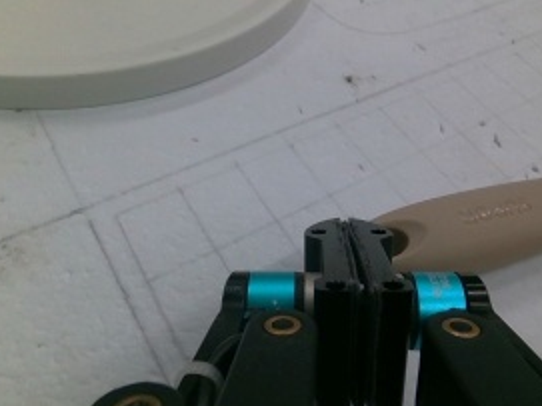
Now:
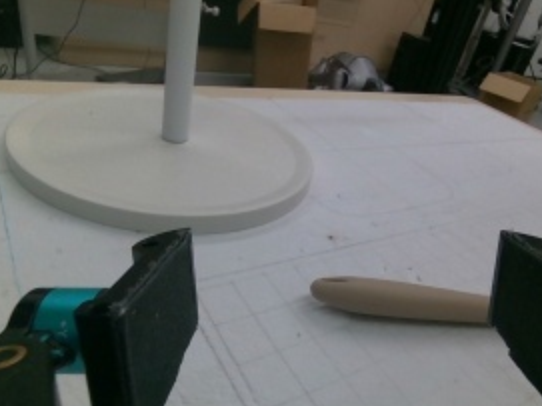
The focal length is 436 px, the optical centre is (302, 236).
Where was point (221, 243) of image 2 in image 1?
[164, 113]
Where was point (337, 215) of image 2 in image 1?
[359, 36]
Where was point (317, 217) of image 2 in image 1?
[325, 43]
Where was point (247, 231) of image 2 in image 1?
[207, 84]
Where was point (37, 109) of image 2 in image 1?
out of view
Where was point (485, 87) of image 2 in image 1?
out of view
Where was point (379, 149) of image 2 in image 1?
out of view
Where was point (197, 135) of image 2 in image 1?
out of view
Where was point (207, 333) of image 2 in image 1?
[134, 297]
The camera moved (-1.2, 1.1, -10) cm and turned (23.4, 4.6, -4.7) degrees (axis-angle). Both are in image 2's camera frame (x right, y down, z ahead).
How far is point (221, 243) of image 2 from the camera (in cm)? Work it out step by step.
Match in image 1: (164, 113)
Lens distortion: small
With the camera's turn undone = (164, 113) rotated by (-23.4, -4.6, 4.7) degrees = (133, 281)
Shift in x = 133 − 221 = -88 px
Pixels from centre = 133 − 302 = -169 px
Depth = (focal length × move right − pixels from centre × move ahead) / shift = (436 × (-1.2) − (-169) × (-10)) / (-88) = (-523.2 − 1690) / (-88) = -2213.2 / (-88) = 25.1 cm
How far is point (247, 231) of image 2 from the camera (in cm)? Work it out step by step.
Match in image 1: (207, 84)
Lens distortion: small
With the camera's turn undone = (207, 84) rotated by (-23.4, -4.6, 4.7) degrees = (181, 258)
Shift in x = 181 − 247 = -66 px
Pixels from centre = 181 − 302 = -121 px
Depth = (focal length × move right − pixels from centre × move ahead) / shift = (436 × (-1.2) − (-121) × (-10)) / (-66) = (-523.2 − 1210) / (-66) = -1733.2 / (-66) = 26.3 cm
